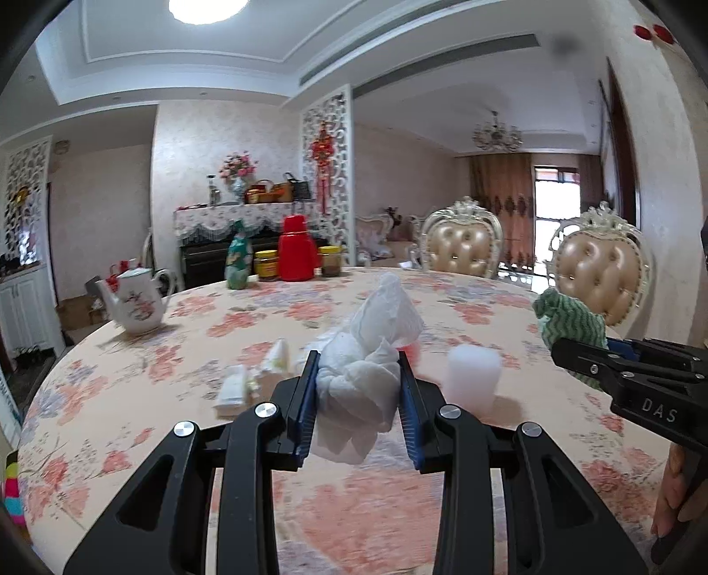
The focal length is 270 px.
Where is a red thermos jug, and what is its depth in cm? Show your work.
Location: (298, 258)
Edge pixels: (278, 249), (315, 246)
Apparent size = sqrt((315 - 278)^2 + (249 - 246)^2) = 37 px
Actual size ≈ 13.9 cm
Distance = focal length * actual size / apparent size = 270 * 13.9 / 37 = 101.4 cm
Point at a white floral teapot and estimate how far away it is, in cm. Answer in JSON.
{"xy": [133, 302], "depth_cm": 45.0}
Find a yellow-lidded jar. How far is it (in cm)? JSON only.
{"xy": [266, 260], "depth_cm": 98.0}
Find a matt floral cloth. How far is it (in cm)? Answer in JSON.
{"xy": [205, 336], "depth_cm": 50.1}
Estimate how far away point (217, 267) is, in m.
2.19
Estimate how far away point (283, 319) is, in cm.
60.4
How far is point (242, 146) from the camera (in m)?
2.56
